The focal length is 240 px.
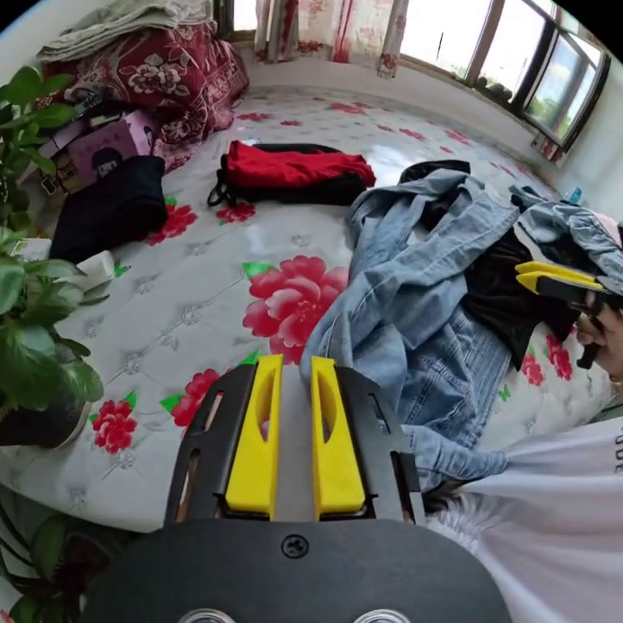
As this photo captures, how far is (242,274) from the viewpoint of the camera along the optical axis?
36.9cm

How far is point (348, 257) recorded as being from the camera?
41.6 centimetres

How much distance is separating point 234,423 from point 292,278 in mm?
313

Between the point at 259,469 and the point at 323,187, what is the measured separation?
0.518 meters

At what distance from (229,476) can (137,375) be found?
30.0 cm

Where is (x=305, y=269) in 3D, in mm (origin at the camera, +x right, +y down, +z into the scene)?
(-8, -67, 388)

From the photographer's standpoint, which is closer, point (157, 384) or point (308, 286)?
point (157, 384)

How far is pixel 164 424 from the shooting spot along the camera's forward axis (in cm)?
24.0

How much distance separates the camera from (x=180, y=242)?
15.60 inches

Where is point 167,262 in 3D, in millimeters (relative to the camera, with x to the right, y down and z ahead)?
(-240, -91, 371)

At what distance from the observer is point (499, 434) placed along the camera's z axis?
0.278 metres

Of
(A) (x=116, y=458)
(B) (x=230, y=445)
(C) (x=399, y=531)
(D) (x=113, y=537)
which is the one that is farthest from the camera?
(D) (x=113, y=537)

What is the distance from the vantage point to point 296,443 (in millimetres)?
251

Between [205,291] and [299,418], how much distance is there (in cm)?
22.9

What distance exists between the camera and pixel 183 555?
0.101 feet

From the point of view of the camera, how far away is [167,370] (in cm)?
27.8

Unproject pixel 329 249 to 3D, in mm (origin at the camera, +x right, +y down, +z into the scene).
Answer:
(31, -107, 420)

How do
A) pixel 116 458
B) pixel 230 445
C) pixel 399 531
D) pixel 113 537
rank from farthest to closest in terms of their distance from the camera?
pixel 113 537, pixel 116 458, pixel 230 445, pixel 399 531

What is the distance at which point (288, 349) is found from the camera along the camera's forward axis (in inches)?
12.34

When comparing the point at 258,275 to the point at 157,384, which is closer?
the point at 157,384

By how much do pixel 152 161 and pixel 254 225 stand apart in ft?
1.085

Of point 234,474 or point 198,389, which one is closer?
point 234,474

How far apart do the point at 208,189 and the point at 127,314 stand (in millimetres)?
332
